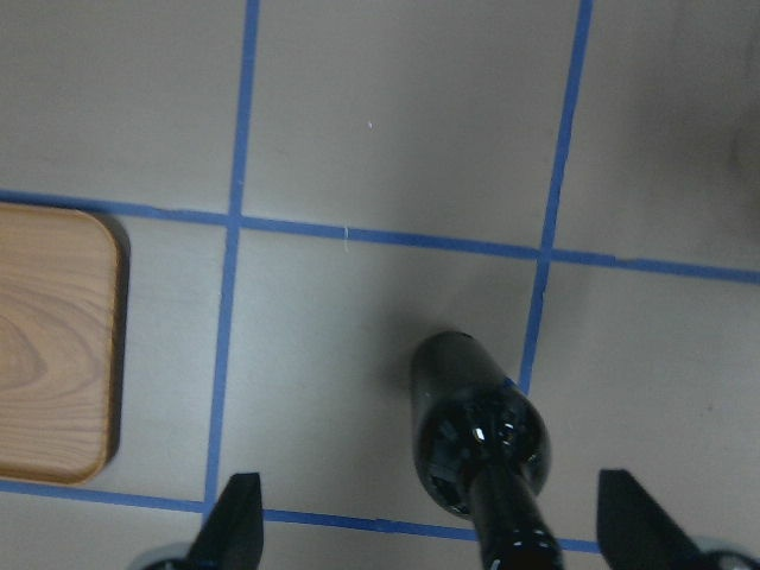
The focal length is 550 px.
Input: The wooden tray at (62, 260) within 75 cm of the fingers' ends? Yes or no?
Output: yes
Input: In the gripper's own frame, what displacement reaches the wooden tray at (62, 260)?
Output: left 26.4 cm, then up 4.9 cm, then forward 27.5 cm
